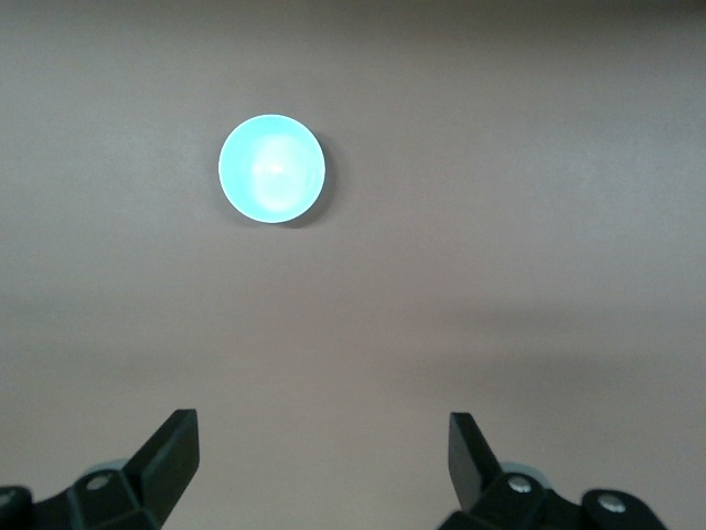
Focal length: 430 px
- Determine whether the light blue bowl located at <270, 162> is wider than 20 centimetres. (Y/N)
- N
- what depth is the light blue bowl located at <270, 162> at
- Roughly 514 millimetres
